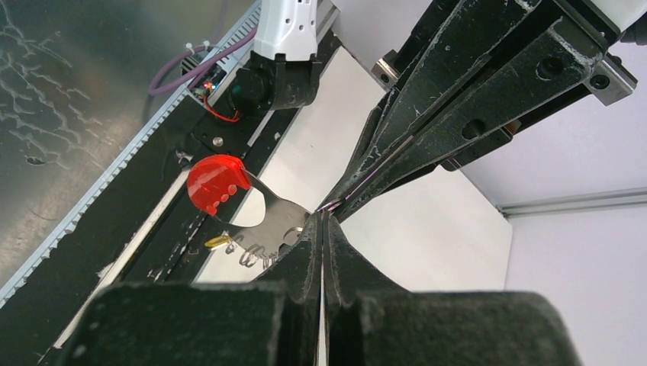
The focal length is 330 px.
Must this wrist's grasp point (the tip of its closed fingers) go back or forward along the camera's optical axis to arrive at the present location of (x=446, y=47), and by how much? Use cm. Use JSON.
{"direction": "back", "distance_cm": 2.5}

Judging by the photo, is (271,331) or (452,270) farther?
(452,270)

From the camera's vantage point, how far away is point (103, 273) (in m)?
0.37

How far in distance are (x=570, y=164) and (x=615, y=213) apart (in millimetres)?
162

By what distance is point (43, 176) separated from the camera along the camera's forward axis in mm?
352

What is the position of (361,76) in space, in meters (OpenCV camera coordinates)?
(0.072, -0.221, 0.682)

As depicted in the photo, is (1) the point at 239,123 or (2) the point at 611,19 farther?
(1) the point at 239,123

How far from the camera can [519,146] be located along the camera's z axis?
30.27 inches

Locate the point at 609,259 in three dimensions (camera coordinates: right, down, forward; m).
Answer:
(0.624, 0.169, 0.717)

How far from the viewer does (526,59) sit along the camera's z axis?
4.43 inches

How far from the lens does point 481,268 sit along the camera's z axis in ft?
2.65

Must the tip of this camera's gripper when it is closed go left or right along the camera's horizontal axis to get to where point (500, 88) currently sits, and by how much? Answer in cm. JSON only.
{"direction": "right", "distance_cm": 6.6}

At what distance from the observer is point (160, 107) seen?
0.44 meters

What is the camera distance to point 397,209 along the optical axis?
67.1cm

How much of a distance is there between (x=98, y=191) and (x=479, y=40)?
0.42 m

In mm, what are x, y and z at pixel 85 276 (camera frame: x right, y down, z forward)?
(-265, 103, 358)

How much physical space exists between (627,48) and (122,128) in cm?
76.0

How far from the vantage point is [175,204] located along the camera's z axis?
0.43 m

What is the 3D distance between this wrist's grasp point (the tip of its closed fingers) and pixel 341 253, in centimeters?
5.3

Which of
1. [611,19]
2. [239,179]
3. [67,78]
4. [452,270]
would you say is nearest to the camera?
[611,19]

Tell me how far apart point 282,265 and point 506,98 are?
0.10 metres

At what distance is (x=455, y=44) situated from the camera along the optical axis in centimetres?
12.3

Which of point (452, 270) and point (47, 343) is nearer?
point (47, 343)

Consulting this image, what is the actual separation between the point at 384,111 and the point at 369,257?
1.501ft

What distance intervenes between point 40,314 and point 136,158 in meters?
0.19

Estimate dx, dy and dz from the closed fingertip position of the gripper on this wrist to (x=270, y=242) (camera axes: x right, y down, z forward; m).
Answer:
(-0.029, 0.016, 0.033)

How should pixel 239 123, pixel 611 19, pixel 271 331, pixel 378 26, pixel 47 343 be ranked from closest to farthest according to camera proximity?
pixel 271 331
pixel 611 19
pixel 47 343
pixel 239 123
pixel 378 26
